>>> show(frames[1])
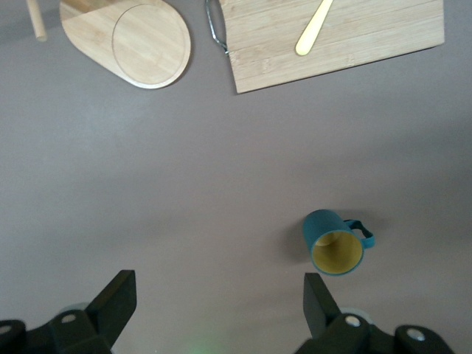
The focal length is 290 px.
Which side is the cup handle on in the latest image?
right
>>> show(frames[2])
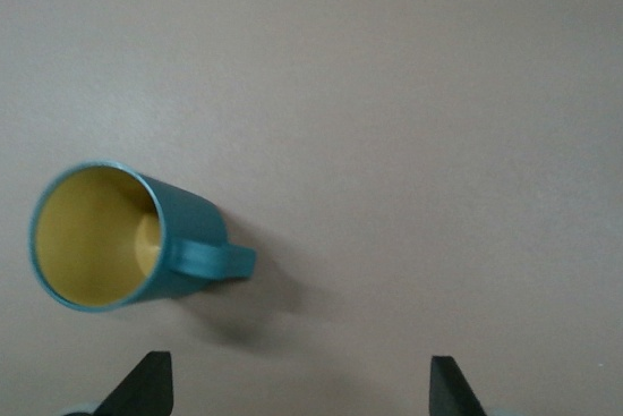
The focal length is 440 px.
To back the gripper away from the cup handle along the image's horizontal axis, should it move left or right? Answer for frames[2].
right
